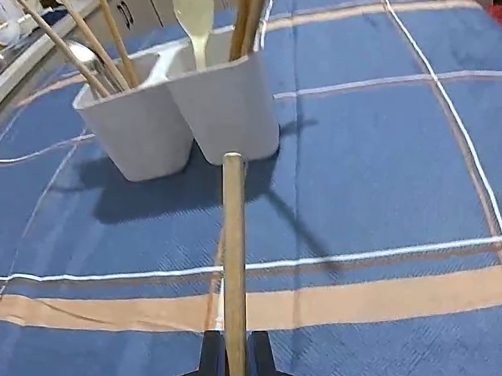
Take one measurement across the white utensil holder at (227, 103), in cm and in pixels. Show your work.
True size ≈ 6.7 cm
Edges: (180, 111), (267, 86)
Size in pixels = √((267 − 180)² + (111 − 86)²) = 91 px
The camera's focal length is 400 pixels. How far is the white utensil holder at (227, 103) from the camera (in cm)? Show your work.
Depth = focal length × true size ÷ size in pixels = 400 × 6.7 ÷ 91 = 29.5 cm
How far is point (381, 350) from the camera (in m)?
0.195
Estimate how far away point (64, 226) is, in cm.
34.9
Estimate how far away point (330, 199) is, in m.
0.272
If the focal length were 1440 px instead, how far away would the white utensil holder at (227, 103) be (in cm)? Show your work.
Depth = focal length × true size ÷ size in pixels = 1440 × 6.7 ÷ 91 = 106.0 cm
